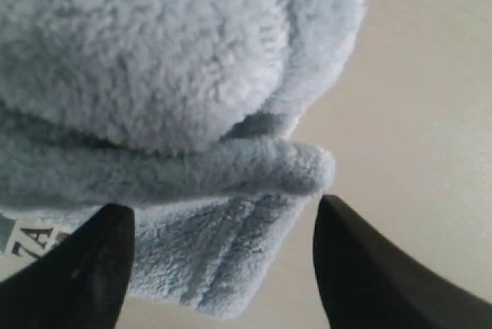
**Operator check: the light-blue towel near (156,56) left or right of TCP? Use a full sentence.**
Relative to my fingers, the light-blue towel near (156,56) is on my left.

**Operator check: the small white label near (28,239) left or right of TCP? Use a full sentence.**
Relative to my fingers, the small white label near (28,239) is on my left.

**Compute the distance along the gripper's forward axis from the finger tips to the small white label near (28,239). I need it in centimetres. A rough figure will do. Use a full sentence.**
The forward distance from the fingertips along the gripper's pointing direction to the small white label near (28,239) is 2 cm.

